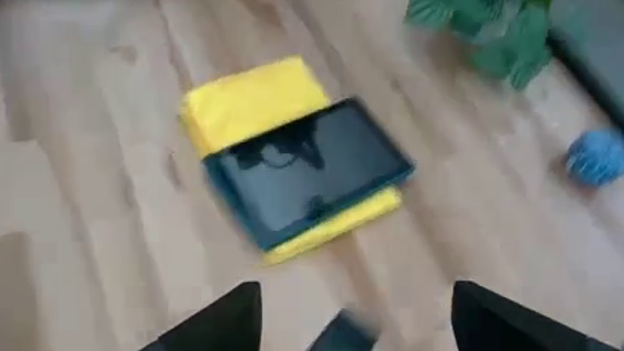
Input: Would the bright yellow microfiber cloth at (250, 101) be too far for the gripper if its fingertips can move just 90cm? Answer in JSON.
Output: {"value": false}
Input: Gripper needs to line up with the tablet. Right or left? Answer in JSON.
Output: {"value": "left"}
Input: If we drive the gripper forward 10cm, do the fingertips stop short of the point where they'd be even with the tablet? Answer in JSON.
Output: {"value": true}
Input: Down or up in the picture: which way must the bright yellow microfiber cloth at (250, 101) go to end up at the tablet? Answer in JSON.
Output: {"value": "down"}
